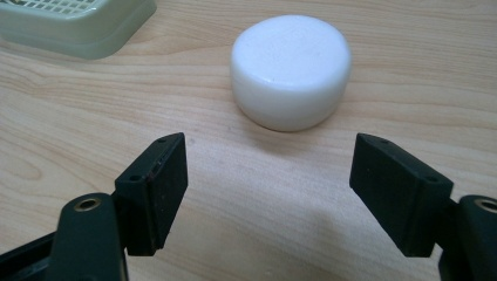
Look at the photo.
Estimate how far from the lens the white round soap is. 12.2 cm
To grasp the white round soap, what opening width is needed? 5.9 cm
